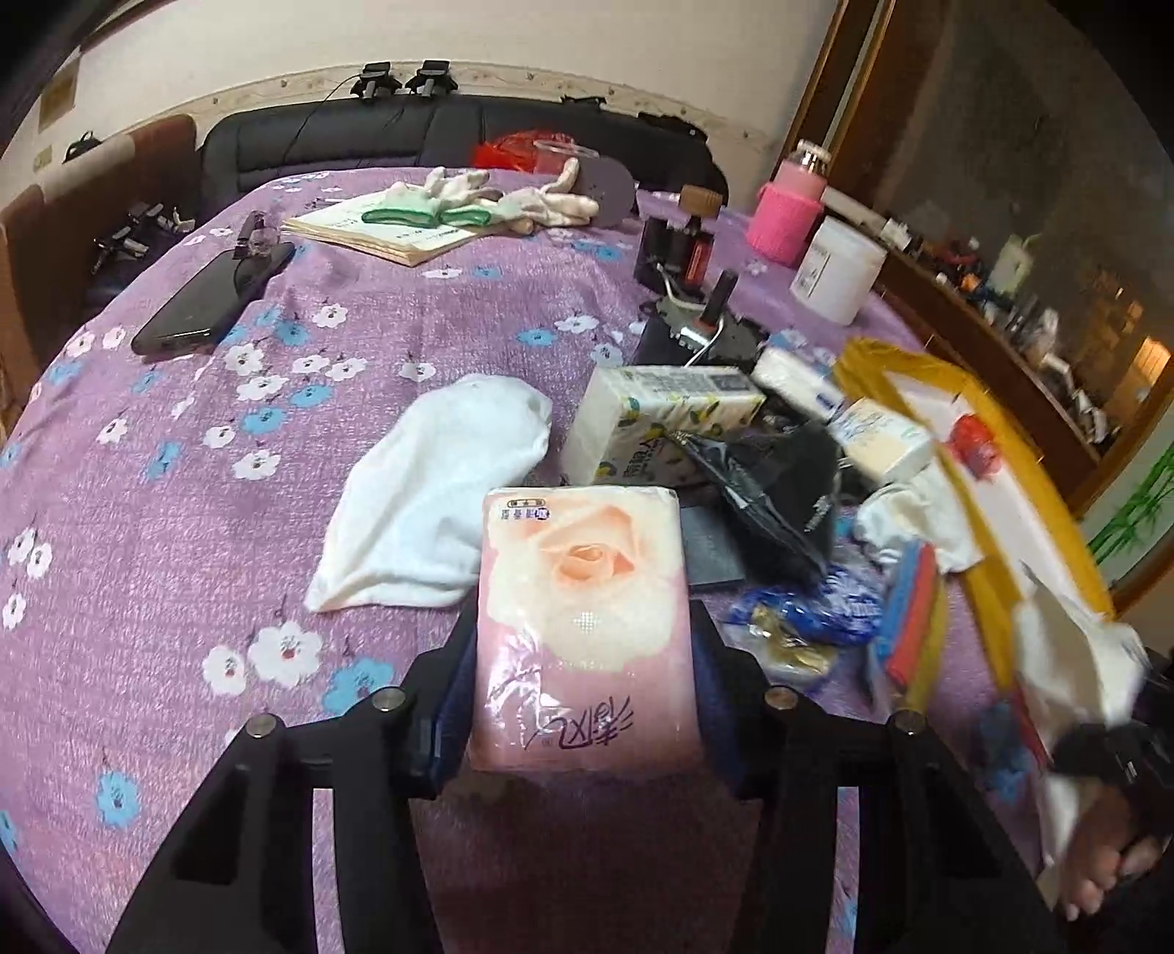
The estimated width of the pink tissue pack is five centimetres.
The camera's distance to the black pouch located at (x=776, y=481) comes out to fifteen centimetres.
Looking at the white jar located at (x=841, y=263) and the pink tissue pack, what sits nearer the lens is the pink tissue pack.
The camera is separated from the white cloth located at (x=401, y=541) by fourteen centimetres.
